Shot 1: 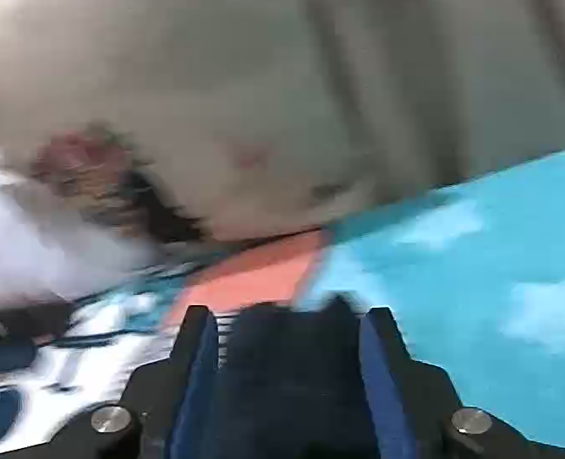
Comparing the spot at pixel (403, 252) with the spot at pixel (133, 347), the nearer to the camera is the spot at pixel (403, 252).
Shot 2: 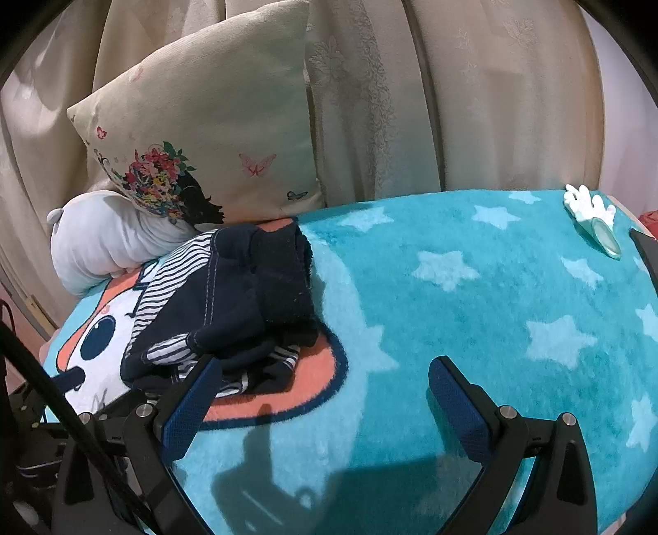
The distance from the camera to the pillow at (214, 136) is 21.3 centimetres.
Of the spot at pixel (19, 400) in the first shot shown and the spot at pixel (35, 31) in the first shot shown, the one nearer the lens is the spot at pixel (35, 31) in the first shot shown.
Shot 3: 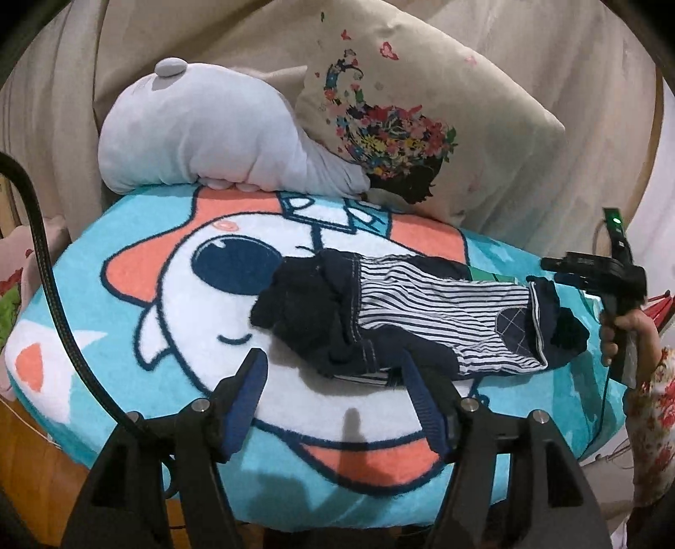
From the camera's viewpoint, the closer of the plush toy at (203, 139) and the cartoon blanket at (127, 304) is the cartoon blanket.
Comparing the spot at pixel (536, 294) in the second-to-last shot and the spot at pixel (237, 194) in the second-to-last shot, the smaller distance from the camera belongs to the spot at pixel (536, 294) in the second-to-last shot.
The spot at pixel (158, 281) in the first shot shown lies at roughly 47.2 centimetres from the camera.
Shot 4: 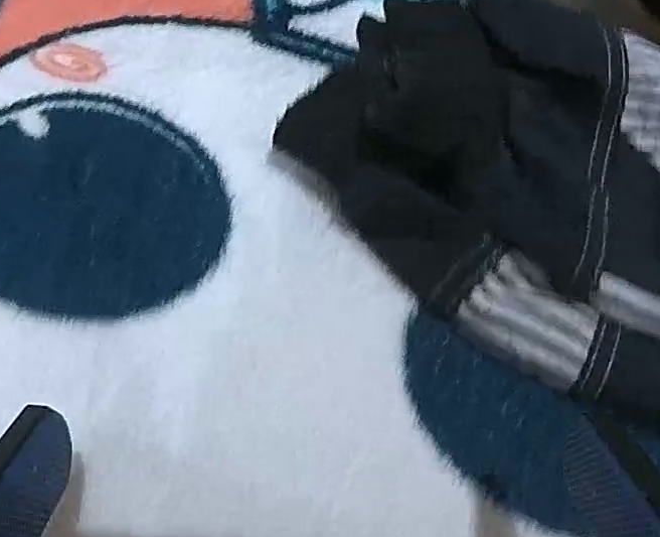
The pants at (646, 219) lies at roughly 17.7 centimetres from the camera.
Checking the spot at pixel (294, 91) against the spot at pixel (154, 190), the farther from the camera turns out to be the spot at pixel (294, 91).
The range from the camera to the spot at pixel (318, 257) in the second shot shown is 25.0 centimetres.
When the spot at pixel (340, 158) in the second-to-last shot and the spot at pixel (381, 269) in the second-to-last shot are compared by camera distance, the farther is the spot at pixel (340, 158) in the second-to-last shot.
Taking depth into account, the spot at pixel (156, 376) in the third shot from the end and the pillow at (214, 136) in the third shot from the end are 23.1 centimetres apart.
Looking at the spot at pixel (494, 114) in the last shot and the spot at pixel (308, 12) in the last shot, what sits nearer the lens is the spot at pixel (494, 114) in the last shot.
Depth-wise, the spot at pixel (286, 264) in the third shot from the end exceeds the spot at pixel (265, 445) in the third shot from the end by 3.7 centimetres.
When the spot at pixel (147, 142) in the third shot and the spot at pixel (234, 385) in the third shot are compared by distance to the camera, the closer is the spot at pixel (234, 385) in the third shot.
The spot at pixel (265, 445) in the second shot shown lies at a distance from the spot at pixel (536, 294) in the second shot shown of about 22.4 centimetres.
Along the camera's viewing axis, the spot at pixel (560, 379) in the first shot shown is 19.9 centimetres out.
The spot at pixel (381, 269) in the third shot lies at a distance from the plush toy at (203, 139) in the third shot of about 27.3 centimetres.
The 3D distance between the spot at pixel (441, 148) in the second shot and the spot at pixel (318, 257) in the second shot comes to 22.8 centimetres.
